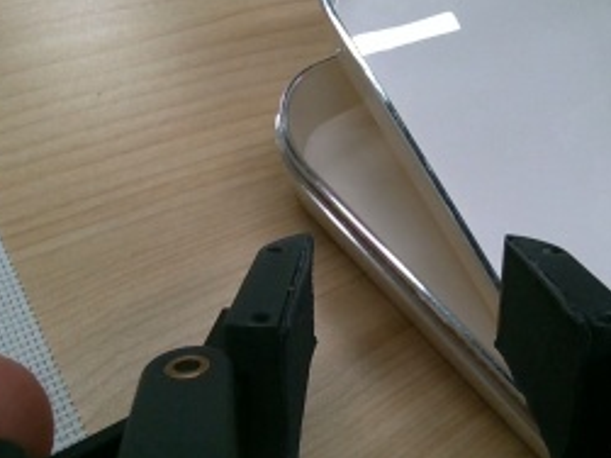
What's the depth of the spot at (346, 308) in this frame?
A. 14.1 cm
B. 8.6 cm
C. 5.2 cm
A
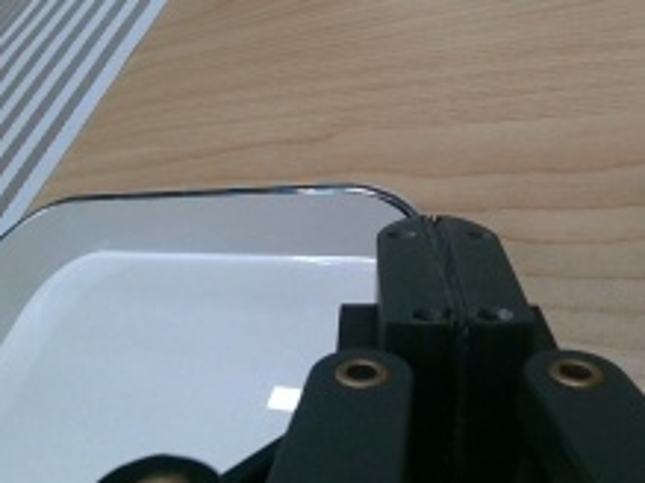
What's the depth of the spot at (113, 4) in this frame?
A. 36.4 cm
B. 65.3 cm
A
